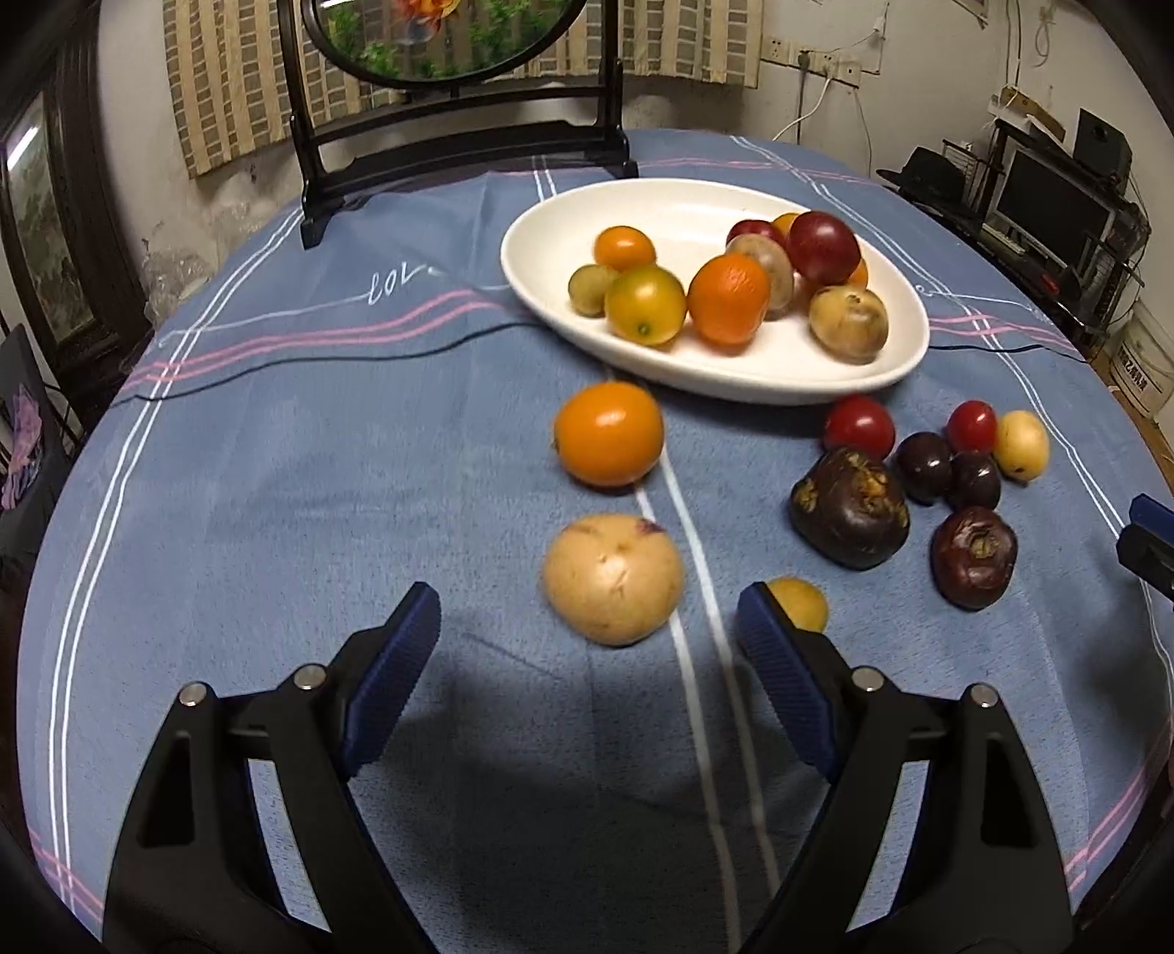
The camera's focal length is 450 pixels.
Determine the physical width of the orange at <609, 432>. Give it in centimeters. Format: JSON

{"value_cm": 3.7}

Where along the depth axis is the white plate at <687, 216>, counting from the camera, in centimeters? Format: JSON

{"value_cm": 30.2}

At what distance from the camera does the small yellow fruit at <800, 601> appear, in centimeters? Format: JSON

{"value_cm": 11.6}

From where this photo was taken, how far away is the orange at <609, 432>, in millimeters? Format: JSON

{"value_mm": 147}

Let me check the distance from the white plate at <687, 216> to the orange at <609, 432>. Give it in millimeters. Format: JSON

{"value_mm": 247}

